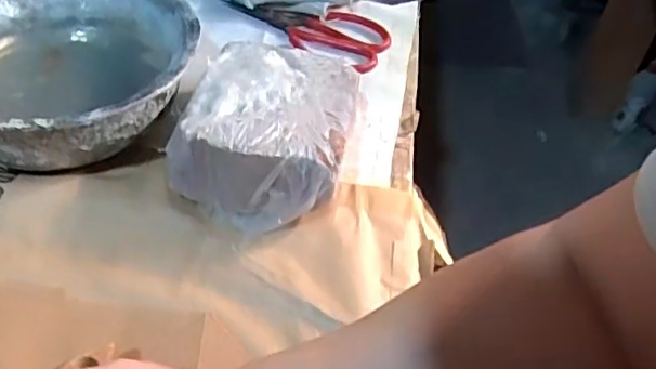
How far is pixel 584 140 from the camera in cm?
165.8

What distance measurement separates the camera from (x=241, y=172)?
1.374 feet

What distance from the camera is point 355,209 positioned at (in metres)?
0.472

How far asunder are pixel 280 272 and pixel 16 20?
13.13 inches

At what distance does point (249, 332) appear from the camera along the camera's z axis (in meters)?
0.387

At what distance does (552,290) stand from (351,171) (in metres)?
0.215

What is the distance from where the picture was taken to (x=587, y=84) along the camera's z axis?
1627 millimetres

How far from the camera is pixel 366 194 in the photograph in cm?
48.4

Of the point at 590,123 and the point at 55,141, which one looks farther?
the point at 590,123

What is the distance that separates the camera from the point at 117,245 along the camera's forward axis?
411mm

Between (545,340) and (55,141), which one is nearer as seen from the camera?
(545,340)

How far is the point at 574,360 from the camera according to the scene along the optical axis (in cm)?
31.9

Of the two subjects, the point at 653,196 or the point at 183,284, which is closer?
the point at 653,196

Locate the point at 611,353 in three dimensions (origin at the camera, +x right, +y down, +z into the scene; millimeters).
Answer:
(132, 78, 322)

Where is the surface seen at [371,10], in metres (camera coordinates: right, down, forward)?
(0.047, -0.188, 0.680)

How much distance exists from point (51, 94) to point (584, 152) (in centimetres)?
146.5

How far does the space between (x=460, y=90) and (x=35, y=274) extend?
144.1 cm

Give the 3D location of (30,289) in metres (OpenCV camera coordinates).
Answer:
(-0.186, 0.066, 0.387)

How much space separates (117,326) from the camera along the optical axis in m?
0.373

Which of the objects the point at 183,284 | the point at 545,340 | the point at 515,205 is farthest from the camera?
the point at 515,205

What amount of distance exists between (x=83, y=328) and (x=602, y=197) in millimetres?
296

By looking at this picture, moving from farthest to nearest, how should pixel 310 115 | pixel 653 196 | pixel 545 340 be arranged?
1. pixel 310 115
2. pixel 545 340
3. pixel 653 196

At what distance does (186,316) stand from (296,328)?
67mm
